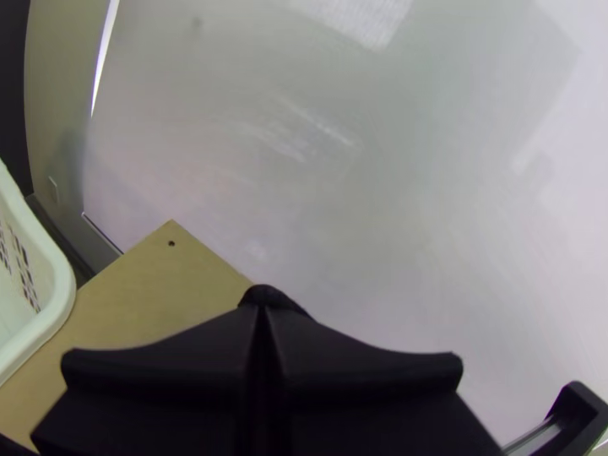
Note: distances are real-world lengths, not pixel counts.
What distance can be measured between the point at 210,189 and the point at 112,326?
279 mm

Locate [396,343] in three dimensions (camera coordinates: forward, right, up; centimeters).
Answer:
(43.8, 15.7, -18.6)

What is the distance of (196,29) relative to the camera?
311 millimetres

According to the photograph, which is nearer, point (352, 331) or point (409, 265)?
point (409, 265)

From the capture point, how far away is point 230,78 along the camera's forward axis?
335mm

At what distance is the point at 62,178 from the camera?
63.8cm

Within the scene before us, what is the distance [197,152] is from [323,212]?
0.686 feet

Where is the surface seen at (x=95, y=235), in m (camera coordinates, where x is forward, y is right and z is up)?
(0.665, -0.578, -0.018)

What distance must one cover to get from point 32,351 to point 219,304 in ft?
0.596

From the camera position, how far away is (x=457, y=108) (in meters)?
0.263

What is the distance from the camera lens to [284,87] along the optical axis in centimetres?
32.0

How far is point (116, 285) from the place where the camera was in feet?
0.720

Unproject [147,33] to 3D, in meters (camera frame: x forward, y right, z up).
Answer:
(0.334, -0.232, 0.313)

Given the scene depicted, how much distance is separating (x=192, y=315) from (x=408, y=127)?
293 mm

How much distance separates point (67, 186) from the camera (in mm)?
638

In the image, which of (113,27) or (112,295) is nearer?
(112,295)

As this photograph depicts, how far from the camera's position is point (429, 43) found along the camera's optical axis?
0.239 meters

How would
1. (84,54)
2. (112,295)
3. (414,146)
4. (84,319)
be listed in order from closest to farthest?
(84,319)
(112,295)
(414,146)
(84,54)

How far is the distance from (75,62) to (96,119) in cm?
16.9

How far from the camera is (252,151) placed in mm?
378

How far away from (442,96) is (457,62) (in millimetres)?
43

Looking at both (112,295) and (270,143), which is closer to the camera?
(112,295)

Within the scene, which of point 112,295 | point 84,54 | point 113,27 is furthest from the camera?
point 84,54
